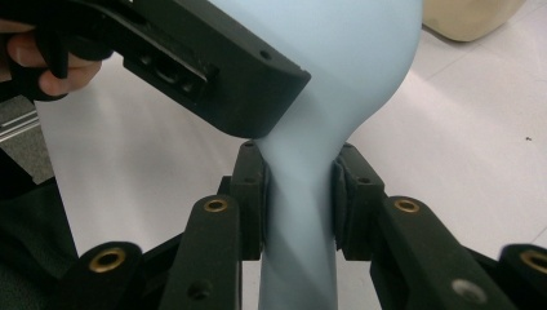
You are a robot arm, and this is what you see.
<question>Which would the camera see as farther away: pixel (274, 195) or the cream cup at (465, 16)?</question>
<answer>the cream cup at (465, 16)</answer>
<question>Identify the one closer to the camera: pixel (422, 156) or pixel (18, 177).</question>
<answer>pixel (422, 156)</answer>
<question>Could you estimate how far pixel (373, 240) is from the camera?</question>
<answer>roughly 7.5 cm</answer>
<question>Pixel (50, 118) — depth?</question>
<answer>roughly 22.2 cm</answer>
<question>Quick check: how far is the cream cup at (465, 16) from pixel (274, 195)?</question>
<answer>roughly 23.0 cm</answer>
<question>So how far away from us is pixel (458, 116) in this picture?</question>
<answer>roughly 20.4 cm</answer>
<question>Measure pixel (373, 240) to pixel (458, 116), straight line.</question>
<answer>roughly 17.6 cm</answer>
